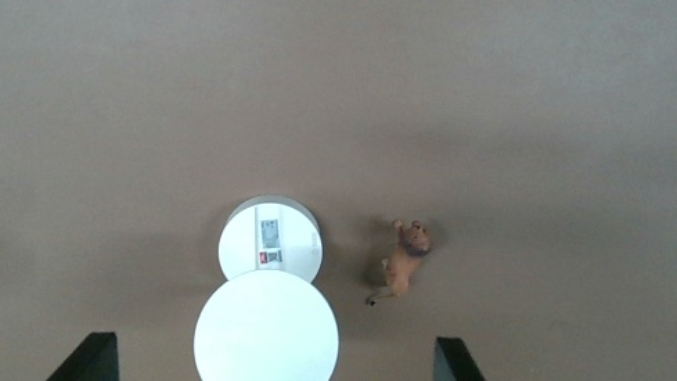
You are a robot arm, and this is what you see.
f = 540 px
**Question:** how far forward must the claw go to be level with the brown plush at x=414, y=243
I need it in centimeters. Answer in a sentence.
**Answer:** The approach depth from the fingertips to the brown plush at x=414, y=243 is about 40.7 cm.

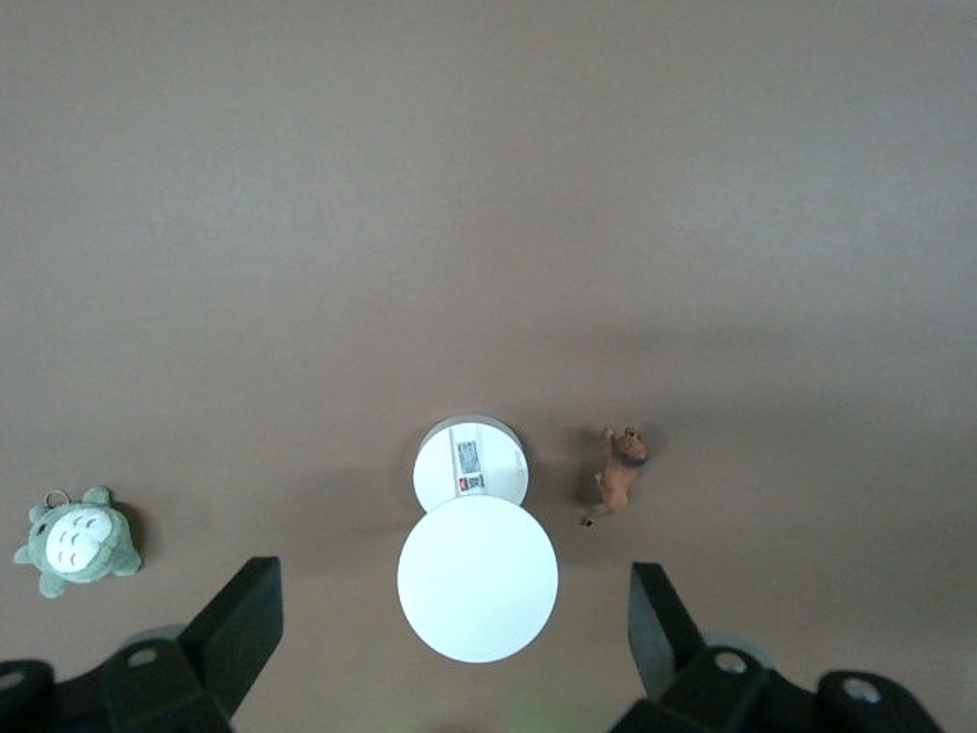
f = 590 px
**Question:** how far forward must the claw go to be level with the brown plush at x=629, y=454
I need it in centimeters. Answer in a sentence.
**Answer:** The approach depth from the fingertips to the brown plush at x=629, y=454 is about 40.3 cm.

